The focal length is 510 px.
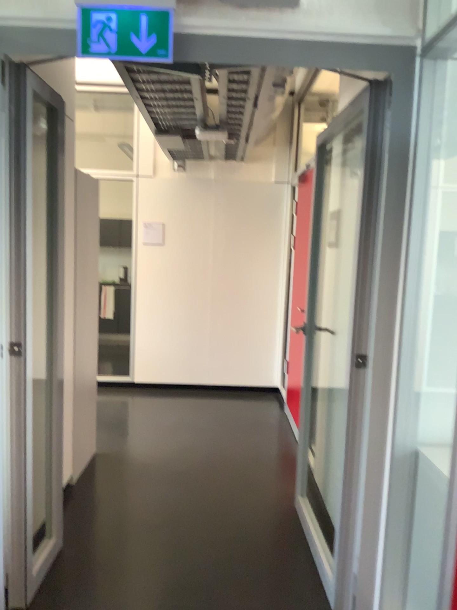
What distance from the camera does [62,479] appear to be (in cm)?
241

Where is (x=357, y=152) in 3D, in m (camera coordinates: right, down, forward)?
(0.60, -0.71, 2.40)

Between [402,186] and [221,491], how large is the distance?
2.15m

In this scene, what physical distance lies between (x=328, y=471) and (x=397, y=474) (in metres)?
0.65

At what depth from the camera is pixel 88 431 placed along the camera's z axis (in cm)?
345

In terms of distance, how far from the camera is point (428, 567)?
172 cm

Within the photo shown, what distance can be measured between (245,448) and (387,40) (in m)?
2.90

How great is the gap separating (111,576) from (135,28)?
2199mm

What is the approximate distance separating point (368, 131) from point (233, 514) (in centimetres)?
210

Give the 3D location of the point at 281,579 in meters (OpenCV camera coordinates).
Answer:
(0.23, 1.24, 2.29)

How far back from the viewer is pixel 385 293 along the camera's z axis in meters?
1.82

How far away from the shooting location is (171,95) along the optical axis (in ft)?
8.66

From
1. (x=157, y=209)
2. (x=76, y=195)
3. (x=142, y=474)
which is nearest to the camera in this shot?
(x=76, y=195)

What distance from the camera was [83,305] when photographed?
10.2 feet

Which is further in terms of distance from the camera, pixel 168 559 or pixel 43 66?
pixel 168 559

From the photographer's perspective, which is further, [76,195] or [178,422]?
[178,422]

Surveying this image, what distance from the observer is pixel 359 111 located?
2.02m

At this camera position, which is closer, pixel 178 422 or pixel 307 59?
pixel 307 59

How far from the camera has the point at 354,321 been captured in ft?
6.39

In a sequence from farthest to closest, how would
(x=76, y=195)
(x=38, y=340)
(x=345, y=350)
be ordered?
(x=76, y=195), (x=345, y=350), (x=38, y=340)

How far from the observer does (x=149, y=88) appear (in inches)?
98.0

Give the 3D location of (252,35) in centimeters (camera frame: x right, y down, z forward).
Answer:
(8, -89, 168)

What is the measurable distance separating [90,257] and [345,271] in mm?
1636
